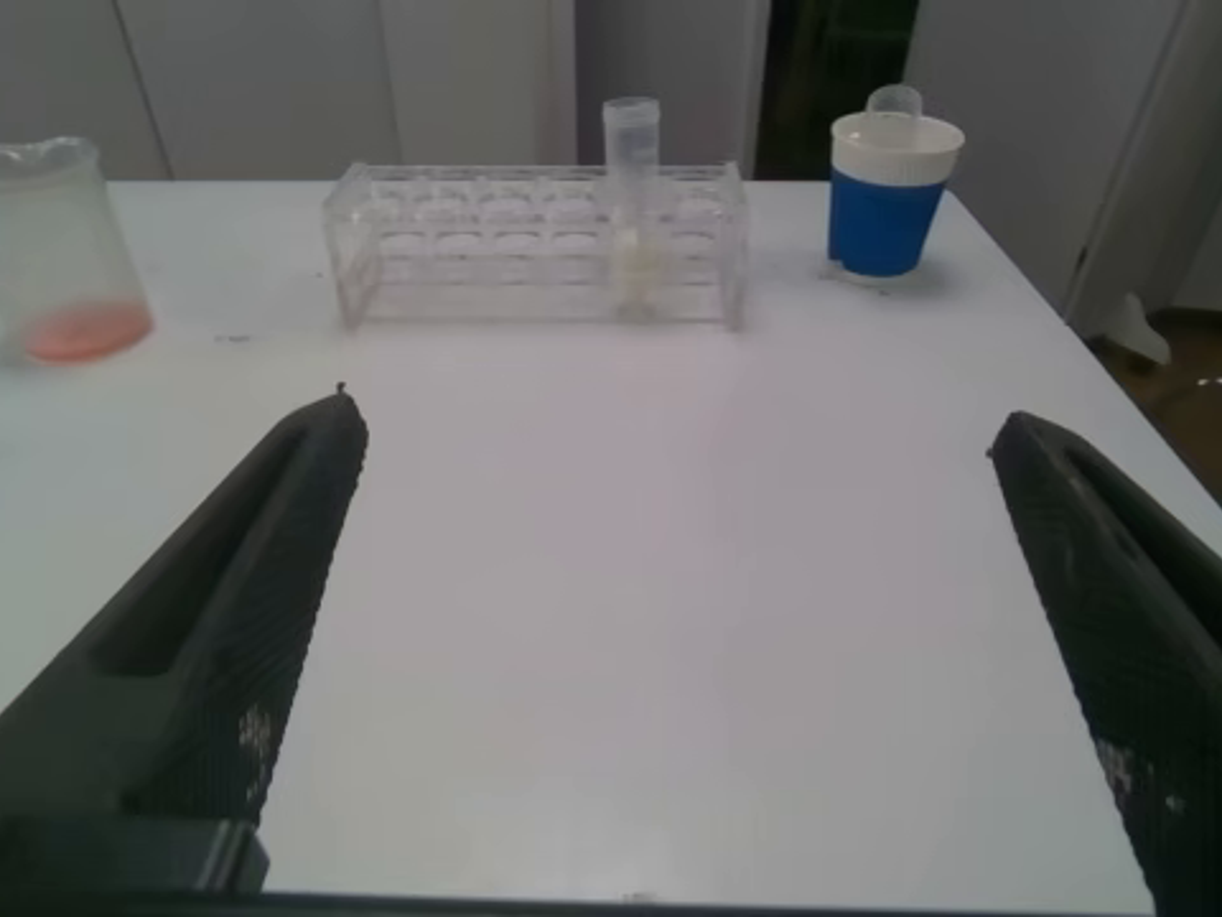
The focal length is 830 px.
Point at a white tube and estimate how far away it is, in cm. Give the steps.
Location: (635, 217)
Edges: (630, 97), (638, 319)
Apparent size = √((638 - 630)² + (319 - 97)²) = 222 px
True size ≈ 12.2 cm
Depth = focal length · true size / apparent size = 830 · 12.2 / 222 = 45.6 cm
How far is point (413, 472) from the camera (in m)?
0.391
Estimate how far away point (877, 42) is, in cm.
234.0
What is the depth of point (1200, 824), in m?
0.073
